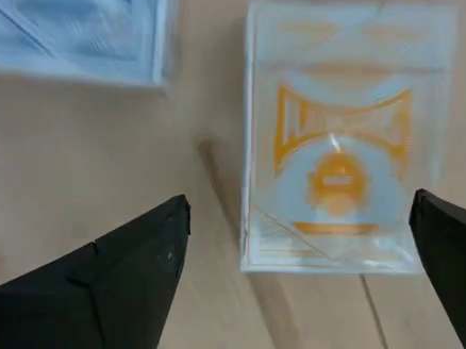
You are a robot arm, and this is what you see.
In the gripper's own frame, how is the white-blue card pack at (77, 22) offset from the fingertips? Left 7.4 cm, up 5.6 cm, forward 2.1 cm.
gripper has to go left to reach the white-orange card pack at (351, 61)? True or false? False.
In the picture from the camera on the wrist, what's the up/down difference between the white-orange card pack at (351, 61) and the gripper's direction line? Up 4.5 cm.
